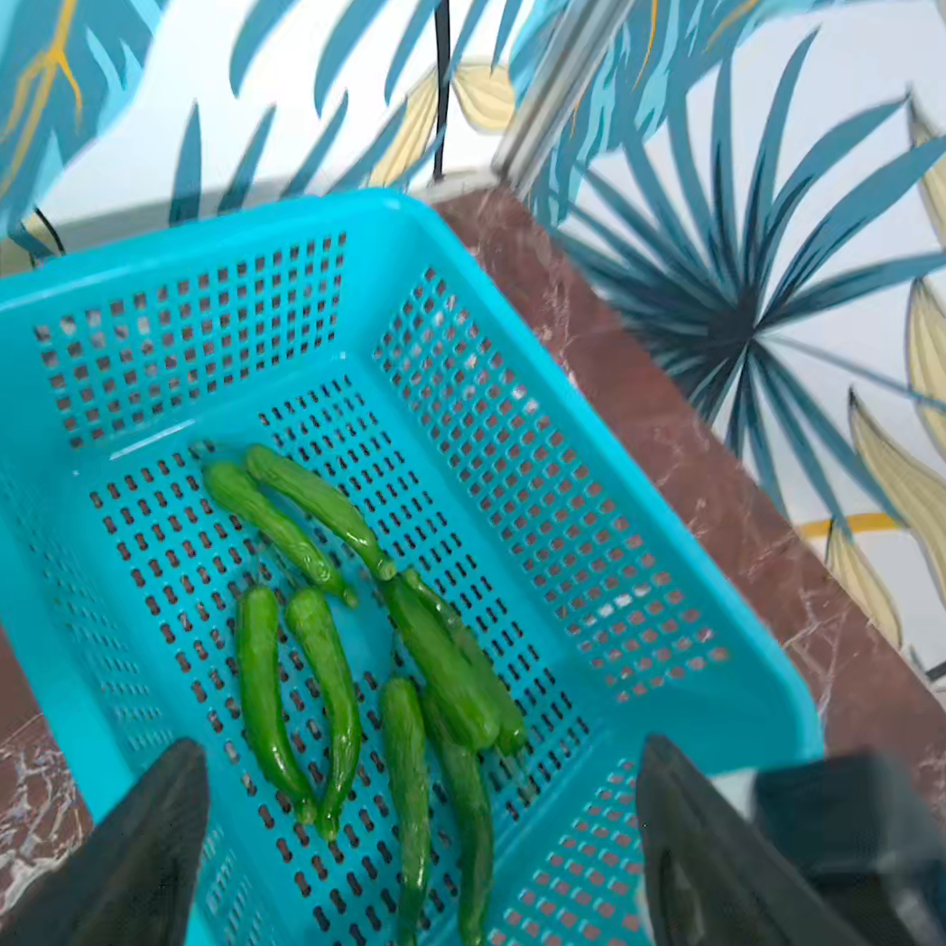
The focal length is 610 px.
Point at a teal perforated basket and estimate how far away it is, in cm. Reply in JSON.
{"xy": [153, 252], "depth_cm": 27.6}
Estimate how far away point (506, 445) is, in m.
0.35
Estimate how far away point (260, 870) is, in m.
0.27
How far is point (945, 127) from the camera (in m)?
0.39
